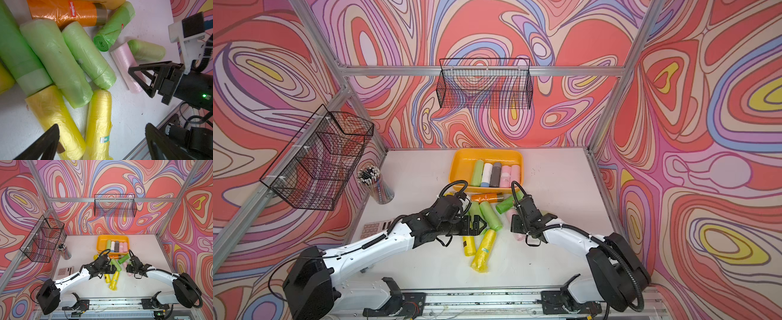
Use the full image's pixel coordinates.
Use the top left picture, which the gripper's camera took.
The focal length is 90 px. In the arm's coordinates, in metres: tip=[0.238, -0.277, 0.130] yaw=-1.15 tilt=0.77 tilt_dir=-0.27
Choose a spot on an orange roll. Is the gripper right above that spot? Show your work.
Orange roll: at (67, 12)
Going straight down, the gripper lands at: (73, 108)
Error right in the picture ~ -0.026 m
Error up in the picture ~ 0.167 m
Picture right, in the arm's axes = (cos(yaw), sin(yaw)) = (cos(-1.15), sin(-1.15)) = (0.408, -0.913)
Picture up, in the arm's axes = (-sin(yaw), cos(yaw)) = (0.913, 0.408)
Move = error right * picture right + error up * picture up = -0.026 * (0.408, -0.913) + 0.167 * (0.913, 0.408) = (0.142, 0.092) m
New position = tip + move = (0.238, -0.277) + (0.142, 0.092) = (0.380, -0.185) m
Distance to move = sqrt(0.142**2 + 0.092**2) = 0.169 m
Lined up (within 0.02 m)? 0.169 >= 0.02, so no
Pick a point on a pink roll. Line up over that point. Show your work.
Pink roll: at (123, 60)
Going straight down, the gripper lands at: (73, 108)
Error right in the picture ~ 0.108 m
Error up in the picture ~ 0.103 m
Picture right, in the arm's axes = (cos(yaw), sin(yaw)) = (cos(-1.15), sin(-1.15)) = (0.408, -0.913)
Picture up, in the arm's axes = (-sin(yaw), cos(yaw)) = (0.913, 0.408)
Move = error right * picture right + error up * picture up = 0.108 * (0.408, -0.913) + 0.103 * (0.913, 0.408) = (0.138, -0.057) m
New position = tip + move = (0.238, -0.277) + (0.138, -0.057) = (0.376, -0.334) m
Distance to move = sqrt(0.138**2 + (-0.057)**2) = 0.149 m
Lined up to begin with (within 0.02 m)? 0.149 >= 0.02, so no
